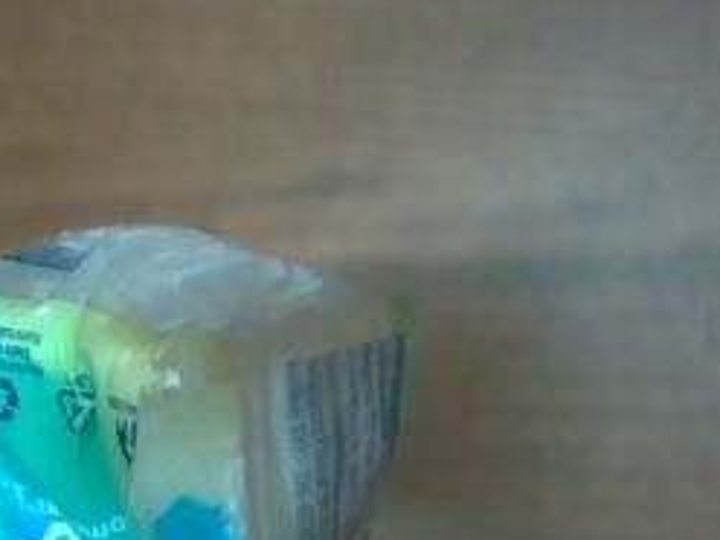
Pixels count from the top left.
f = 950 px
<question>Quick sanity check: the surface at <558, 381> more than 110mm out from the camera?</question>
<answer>yes</answer>
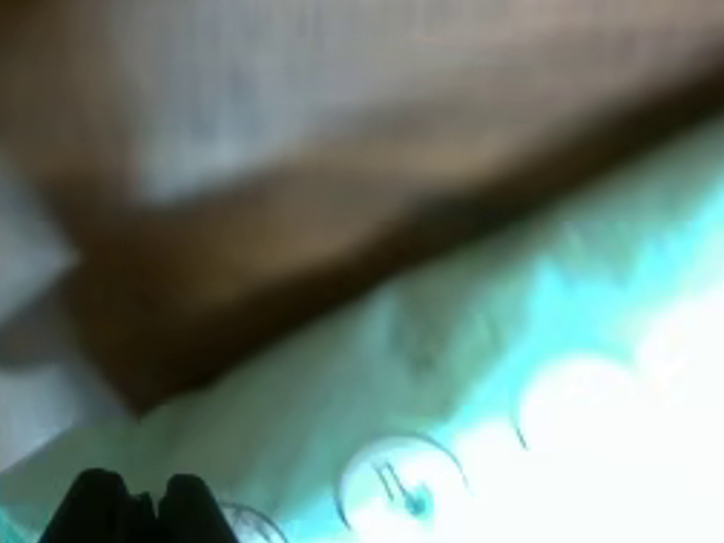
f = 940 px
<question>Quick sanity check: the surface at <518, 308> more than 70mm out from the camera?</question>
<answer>yes</answer>
